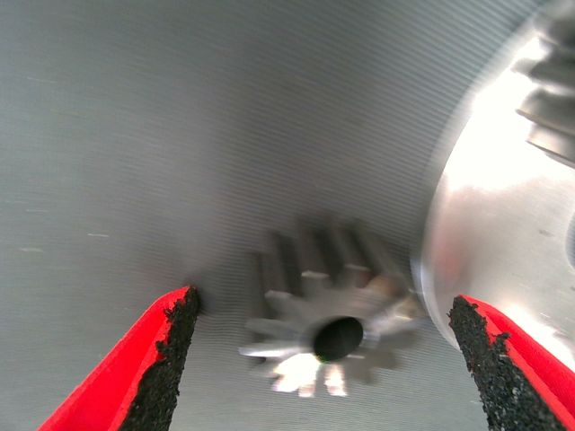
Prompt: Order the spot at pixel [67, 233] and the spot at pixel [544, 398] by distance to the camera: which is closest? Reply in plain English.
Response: That's the spot at pixel [544, 398].

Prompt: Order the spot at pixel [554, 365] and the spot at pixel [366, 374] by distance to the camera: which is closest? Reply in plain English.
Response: That's the spot at pixel [554, 365].

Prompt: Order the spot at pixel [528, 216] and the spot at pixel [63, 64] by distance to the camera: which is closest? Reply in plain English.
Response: That's the spot at pixel [63, 64].

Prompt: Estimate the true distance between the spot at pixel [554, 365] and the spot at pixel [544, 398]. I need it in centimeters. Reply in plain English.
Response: Estimated: 0.7 cm.

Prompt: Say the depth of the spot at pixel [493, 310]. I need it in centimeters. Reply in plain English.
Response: Approximately 8.1 cm.

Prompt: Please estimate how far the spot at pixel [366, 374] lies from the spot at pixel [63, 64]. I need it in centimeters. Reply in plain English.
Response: It's about 9.6 cm.

